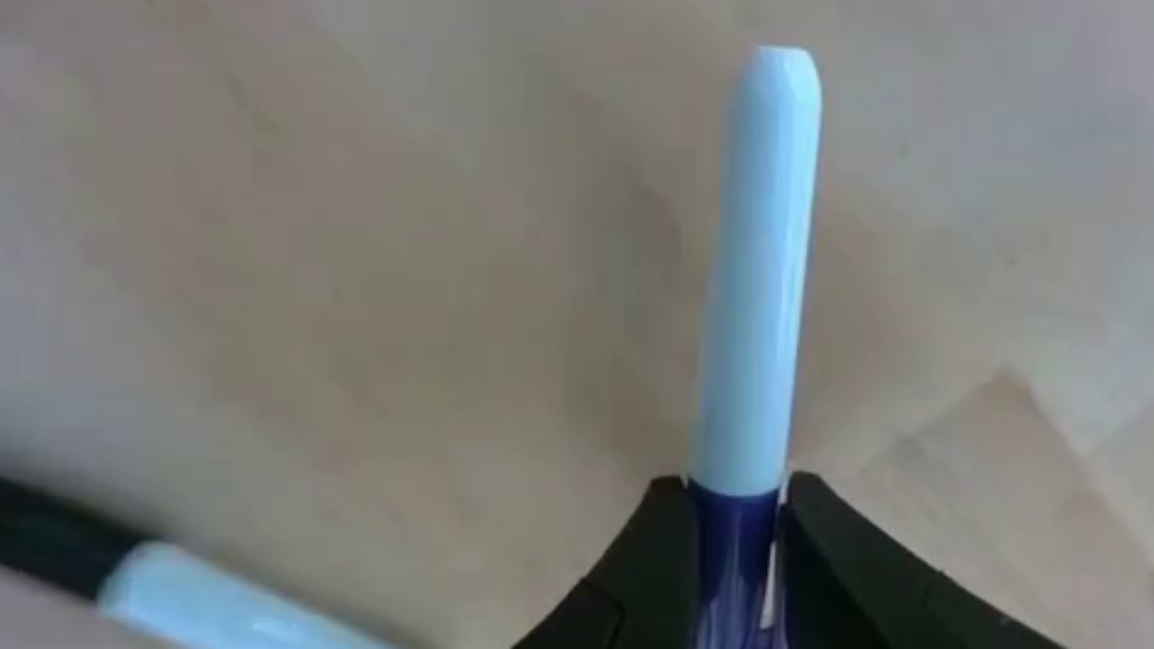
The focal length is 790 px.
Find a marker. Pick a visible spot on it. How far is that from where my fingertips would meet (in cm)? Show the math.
Where the fingertips would meet: at (753, 520), depth ≈ 10.9 cm
Marker: at (154, 587), depth ≈ 11.6 cm
Forward = object depth - fingertip depth = 11.6 - 10.9 = 0.7 cm
Right of the fingertips ≈ -8.8 cm
Down from the fingertips ≈ 1.1 cm
Distance = sqrt(forward^2 + right^2 + down^2) = sqrt(0.7^2 + (-8.8)^2 + 1.1^2) = 8.9 cm
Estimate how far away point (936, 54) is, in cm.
9.9
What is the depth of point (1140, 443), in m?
0.12
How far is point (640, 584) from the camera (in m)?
0.07
